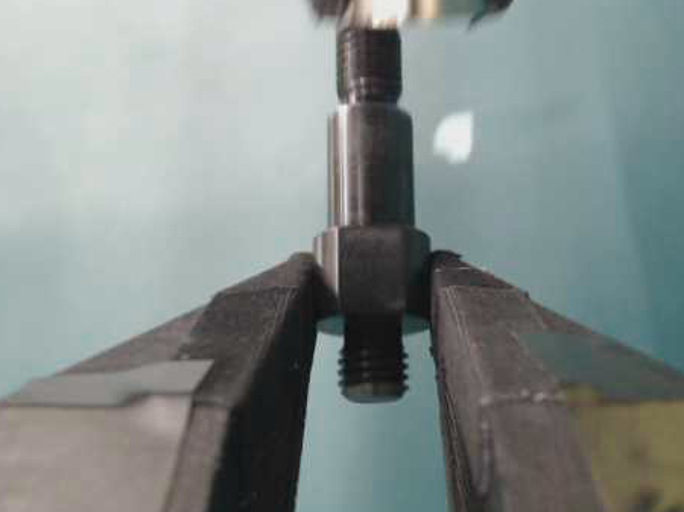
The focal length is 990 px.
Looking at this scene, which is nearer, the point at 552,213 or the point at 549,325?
the point at 549,325

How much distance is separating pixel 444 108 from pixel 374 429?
0.352 ft

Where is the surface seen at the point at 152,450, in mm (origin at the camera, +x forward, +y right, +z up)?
(83, -16, -16)

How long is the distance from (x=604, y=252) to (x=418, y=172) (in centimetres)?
6.1

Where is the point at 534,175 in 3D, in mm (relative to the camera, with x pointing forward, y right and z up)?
(290, 57, 24)

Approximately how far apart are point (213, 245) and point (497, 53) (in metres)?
0.110

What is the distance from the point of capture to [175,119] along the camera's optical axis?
1.068 feet

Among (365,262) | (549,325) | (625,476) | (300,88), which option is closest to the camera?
(625,476)

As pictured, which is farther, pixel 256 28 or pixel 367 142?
pixel 256 28

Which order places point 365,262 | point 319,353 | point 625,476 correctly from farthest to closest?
point 319,353
point 365,262
point 625,476

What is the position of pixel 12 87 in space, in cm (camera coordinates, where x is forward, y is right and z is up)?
(34.5, -11.3, 5.8)

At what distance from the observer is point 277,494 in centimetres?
12.4

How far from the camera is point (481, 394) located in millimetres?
96

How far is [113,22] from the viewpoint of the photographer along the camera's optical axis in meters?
0.354

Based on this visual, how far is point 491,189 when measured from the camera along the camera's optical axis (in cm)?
29.0

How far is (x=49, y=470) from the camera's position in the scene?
0.081 meters

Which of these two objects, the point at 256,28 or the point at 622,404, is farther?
the point at 256,28

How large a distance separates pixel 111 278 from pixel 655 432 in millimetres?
233

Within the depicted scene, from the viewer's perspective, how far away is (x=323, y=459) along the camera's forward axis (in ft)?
0.836

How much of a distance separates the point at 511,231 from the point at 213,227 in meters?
0.089

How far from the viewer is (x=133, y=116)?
12.95 inches

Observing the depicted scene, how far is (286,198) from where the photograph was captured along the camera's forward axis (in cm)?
30.1

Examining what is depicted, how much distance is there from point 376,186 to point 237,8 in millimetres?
215
